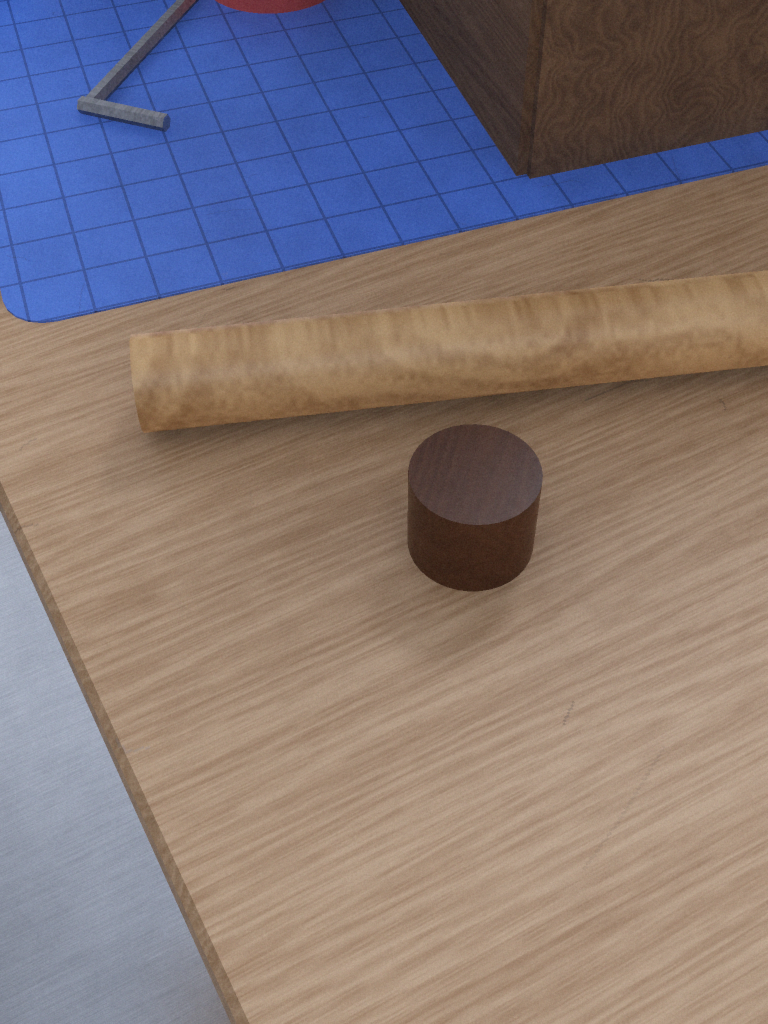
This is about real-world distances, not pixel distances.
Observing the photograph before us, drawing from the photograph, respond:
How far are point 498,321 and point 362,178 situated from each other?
4.11 inches

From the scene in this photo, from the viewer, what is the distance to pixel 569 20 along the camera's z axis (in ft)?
1.15

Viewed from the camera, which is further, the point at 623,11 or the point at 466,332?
the point at 623,11

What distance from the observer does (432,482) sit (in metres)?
0.28

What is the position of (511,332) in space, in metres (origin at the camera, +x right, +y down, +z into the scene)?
(0.032, -0.045, 0.308)

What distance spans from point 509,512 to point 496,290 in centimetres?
10.6

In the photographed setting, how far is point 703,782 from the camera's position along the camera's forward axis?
255mm

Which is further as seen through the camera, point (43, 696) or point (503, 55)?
point (43, 696)

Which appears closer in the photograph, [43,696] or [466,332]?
[466,332]

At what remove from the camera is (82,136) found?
0.40 m

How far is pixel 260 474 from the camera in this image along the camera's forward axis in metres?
0.31

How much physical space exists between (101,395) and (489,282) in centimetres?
11.5

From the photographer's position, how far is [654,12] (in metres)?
0.36

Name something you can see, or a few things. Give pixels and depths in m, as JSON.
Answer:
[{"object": "cylinder", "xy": [473, 506], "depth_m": 0.270}]

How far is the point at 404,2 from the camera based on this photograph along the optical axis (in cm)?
45.3

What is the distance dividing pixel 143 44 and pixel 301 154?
0.08 metres

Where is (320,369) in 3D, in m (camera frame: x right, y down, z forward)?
(-0.016, -0.035, 0.304)

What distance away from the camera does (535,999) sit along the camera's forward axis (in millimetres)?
227
